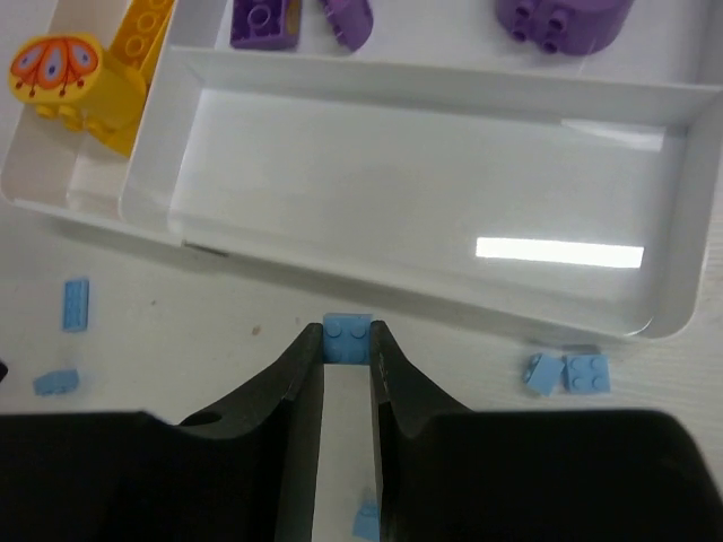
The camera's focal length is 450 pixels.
Q1. Is the purple brick located at [267, 25] sitting left or right of the small light blue brick located at [585, 372] in the photo?
A1. Left

Q2. For the white tray located at [375, 166] to end up at the small light blue brick located at [585, 372], does it shift right or left?
A2. Right

Q3. If the small light blue brick located at [585, 372] were slid to the purple brick located at [267, 25], which way would it move in the image, down or up?
A3. Up

Q4. Based on the photo, is the small light blue brick located at [585, 372] narrow enough to grip with fingers that open to 0.7cm? Return a boolean.
A4. False

Q5. Ignoring horizontal offset, is the small light blue brick located at [585, 372] down or up from the white tray located at [375, 166] in the frame?
A5. Down

